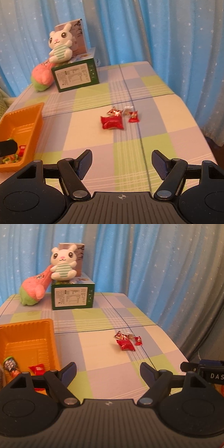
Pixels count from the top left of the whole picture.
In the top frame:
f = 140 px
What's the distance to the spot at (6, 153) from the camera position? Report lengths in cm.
About 14.4 centimetres
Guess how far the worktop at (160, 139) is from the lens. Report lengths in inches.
About 13.9 inches
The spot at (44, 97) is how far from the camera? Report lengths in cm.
About 64.8 centimetres
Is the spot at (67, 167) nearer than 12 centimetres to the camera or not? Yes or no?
Yes
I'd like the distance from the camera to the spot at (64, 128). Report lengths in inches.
About 17.8 inches
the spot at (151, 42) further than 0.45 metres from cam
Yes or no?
Yes
